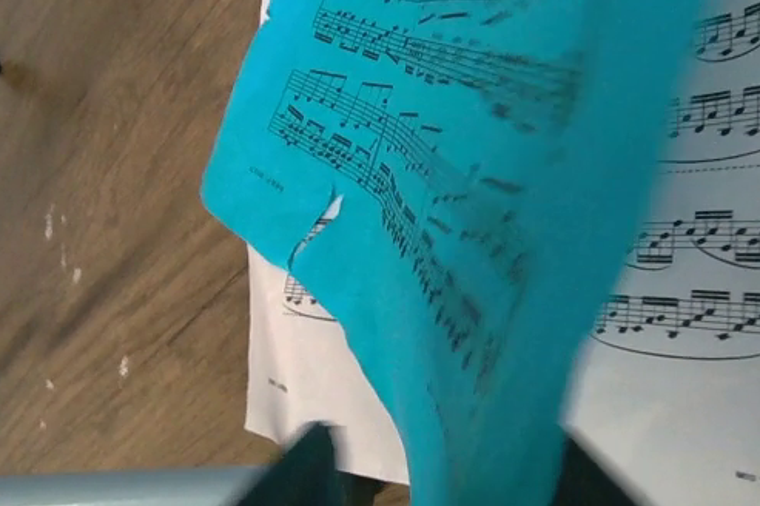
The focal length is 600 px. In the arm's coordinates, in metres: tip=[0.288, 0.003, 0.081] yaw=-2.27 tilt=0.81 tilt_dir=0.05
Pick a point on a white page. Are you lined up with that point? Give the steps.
White page: at (746, 387)
Spot straight below the gripper: (592, 405)
Error right in the image: about 0.035 m
Error up in the image: about 0.006 m
Image right, in the arm's axes = (cos(yaw), sin(yaw)) = (cos(-2.27), sin(-2.27)) = (-0.644, -0.765)
Image up, in the arm's axes = (-sin(yaw), cos(yaw)) = (0.765, -0.644)
Move = error right * image right + error up * image up = 0.035 * (-0.644, -0.765) + 0.006 * (0.765, -0.644) = (-0.018, -0.031) m
Target = tip + move = (0.288, 0.003) + (-0.018, -0.031) = (0.270, -0.028) m
Distance to move = sqrt((-0.018)^2 + (-0.031)^2) = 0.036 m
Lined up (within 0.02 m)? 0.036 >= 0.02, so no
